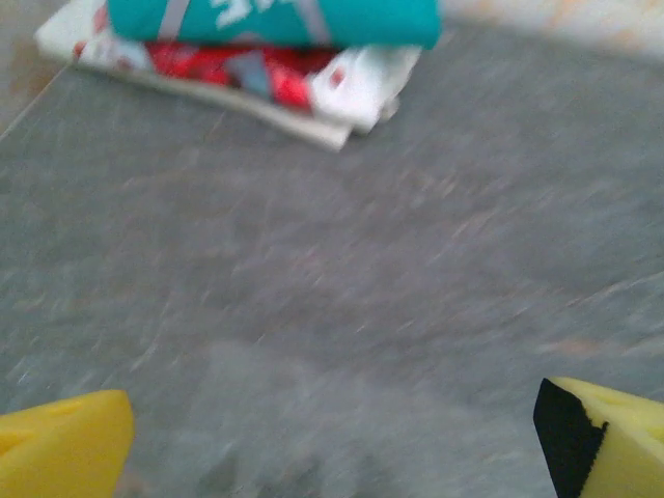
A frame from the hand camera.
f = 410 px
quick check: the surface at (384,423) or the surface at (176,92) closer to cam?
The surface at (384,423).
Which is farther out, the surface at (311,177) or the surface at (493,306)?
The surface at (311,177).
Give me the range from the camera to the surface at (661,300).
~24.6 cm.
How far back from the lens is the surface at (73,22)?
~29.6 cm.
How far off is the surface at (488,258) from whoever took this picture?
~25.1 cm.
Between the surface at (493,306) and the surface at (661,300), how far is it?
~10.8 cm.
